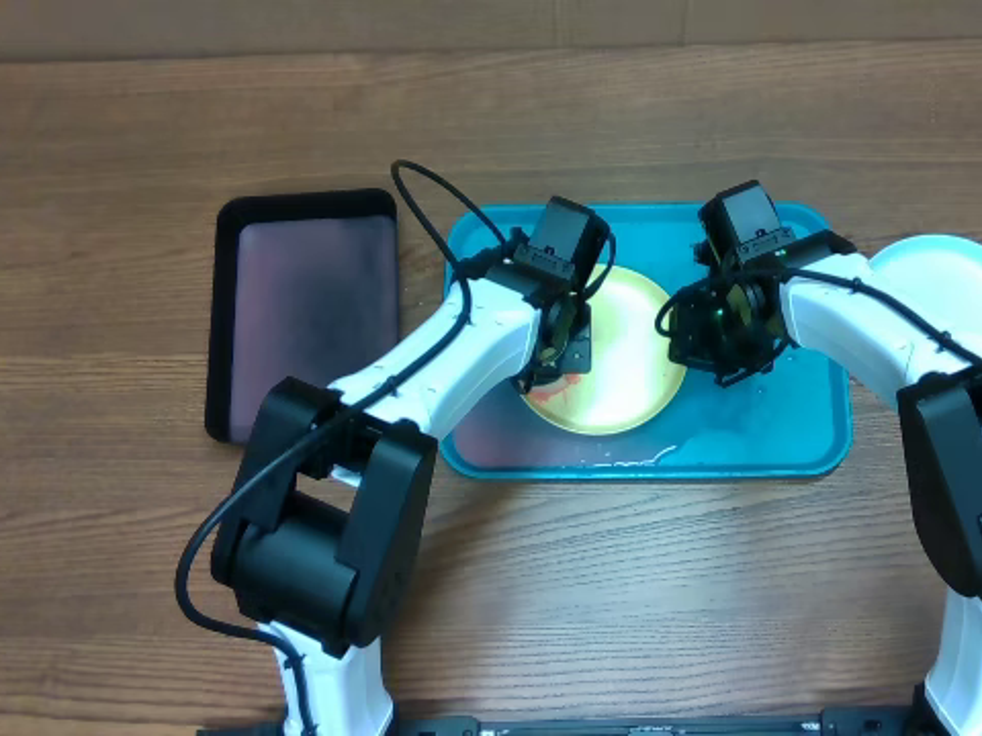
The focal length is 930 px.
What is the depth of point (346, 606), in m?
0.484
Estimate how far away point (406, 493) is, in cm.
46.9
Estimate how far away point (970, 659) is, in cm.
60.4
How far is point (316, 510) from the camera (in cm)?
50.5
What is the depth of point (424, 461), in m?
0.474
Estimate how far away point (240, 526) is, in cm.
48.8
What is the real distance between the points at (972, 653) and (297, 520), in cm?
42.4
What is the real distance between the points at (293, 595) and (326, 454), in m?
0.078
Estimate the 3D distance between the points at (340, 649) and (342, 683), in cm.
8.3
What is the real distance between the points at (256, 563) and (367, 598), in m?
0.063
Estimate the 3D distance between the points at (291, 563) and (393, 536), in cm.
5.9
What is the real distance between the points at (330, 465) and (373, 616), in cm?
8.8
